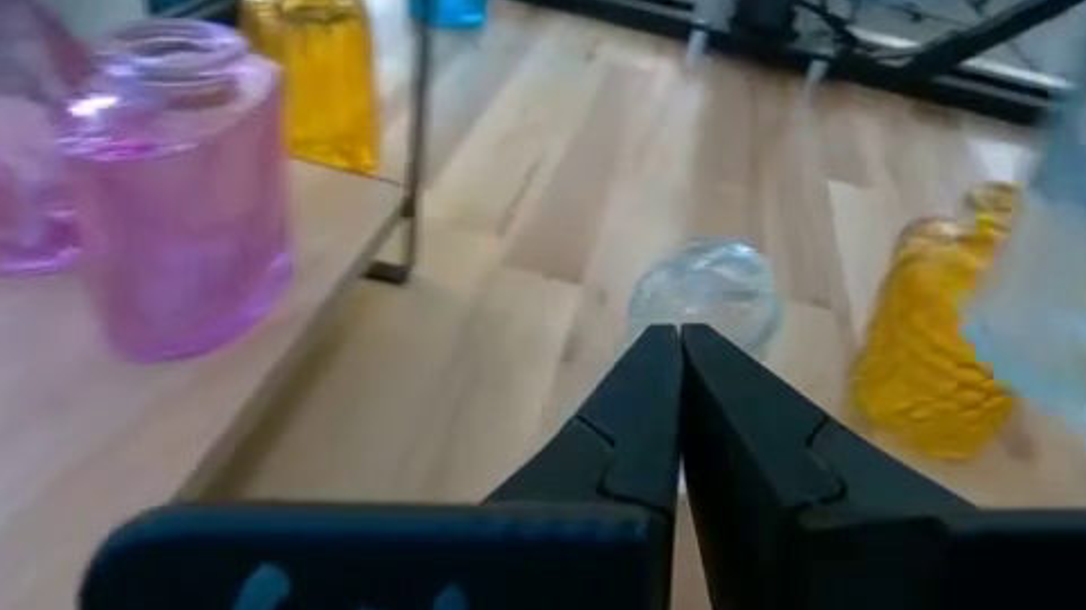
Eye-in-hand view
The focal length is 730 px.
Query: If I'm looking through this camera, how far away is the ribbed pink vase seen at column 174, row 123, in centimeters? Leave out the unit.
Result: 17.8
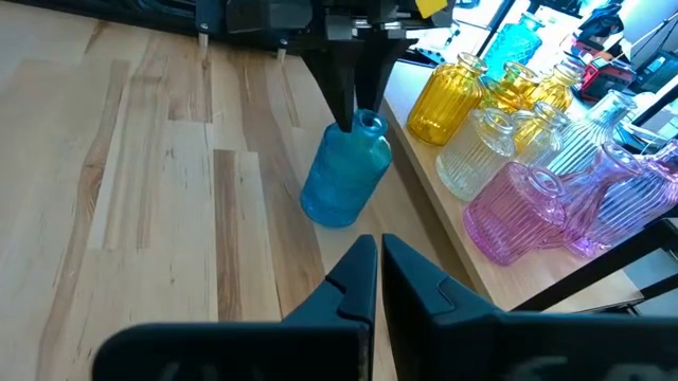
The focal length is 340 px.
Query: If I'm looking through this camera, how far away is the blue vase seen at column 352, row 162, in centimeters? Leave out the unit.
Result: 27.2
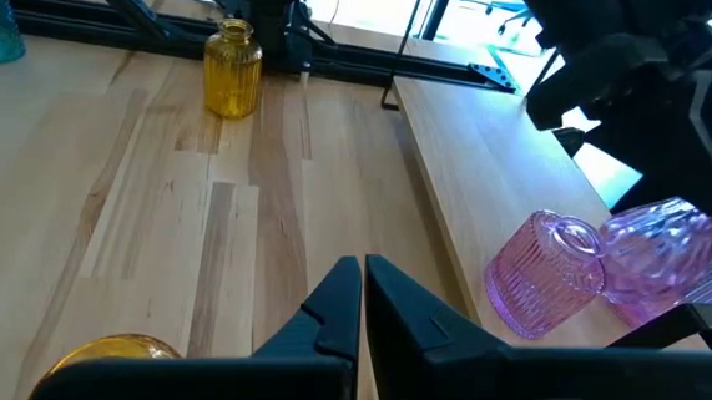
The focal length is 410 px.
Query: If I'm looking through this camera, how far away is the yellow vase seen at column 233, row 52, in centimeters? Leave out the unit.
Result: 41.6
